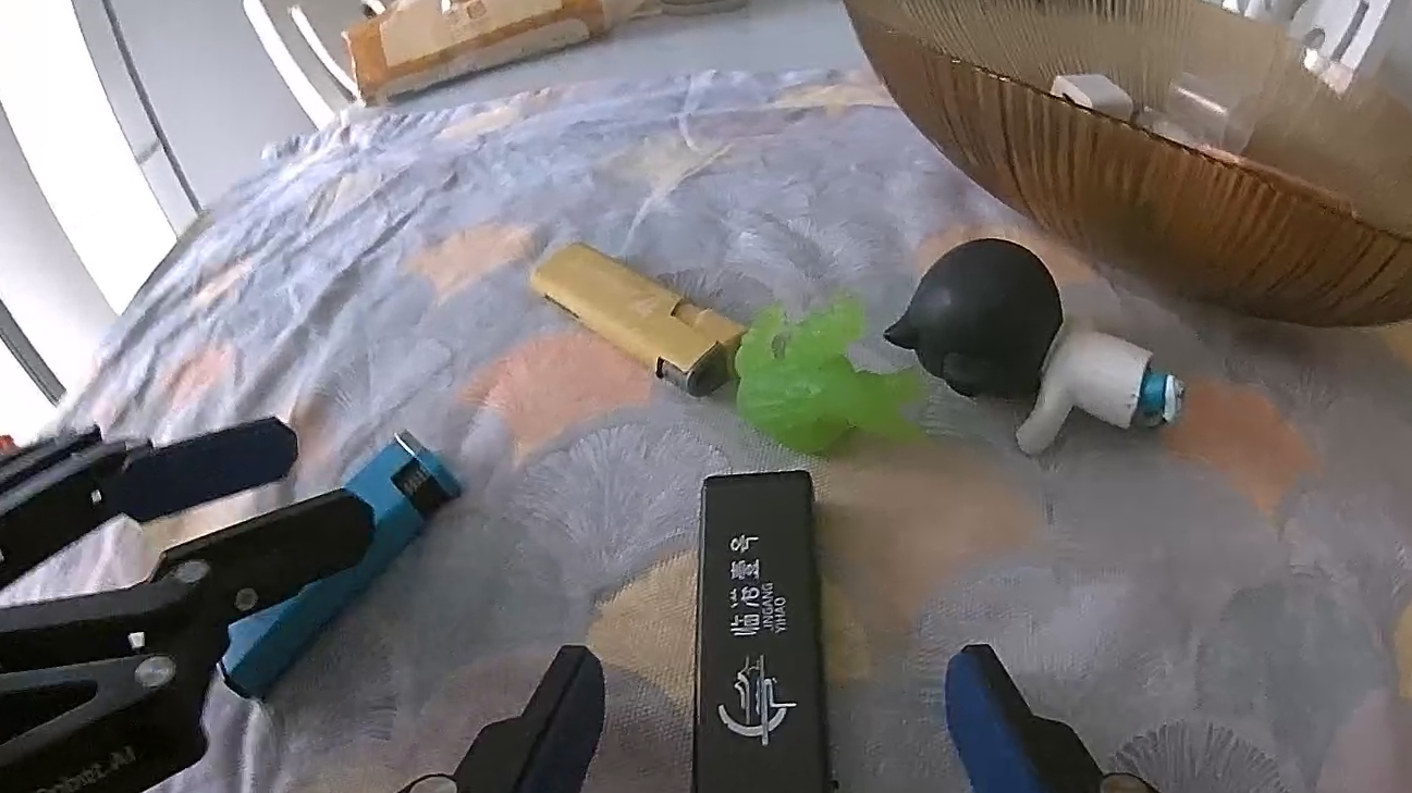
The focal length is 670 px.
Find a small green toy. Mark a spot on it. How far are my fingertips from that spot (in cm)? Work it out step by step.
Where the fingertips would meet: at (772, 672), depth ≈ 12.9 cm
Small green toy: at (805, 395), depth ≈ 14.2 cm
Forward = object depth - fingertip depth = 14.2 - 12.9 = 1.3 cm
Right of the fingertips ≈ 0.7 cm
Down from the fingertips ≈ -5.6 cm
Distance = √(forward² + right² + down²) = √(1.3² + 0.7² + (-5.6)²) = 5.8 cm
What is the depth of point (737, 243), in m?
0.213
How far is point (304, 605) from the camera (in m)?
0.131
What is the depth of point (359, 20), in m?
0.506
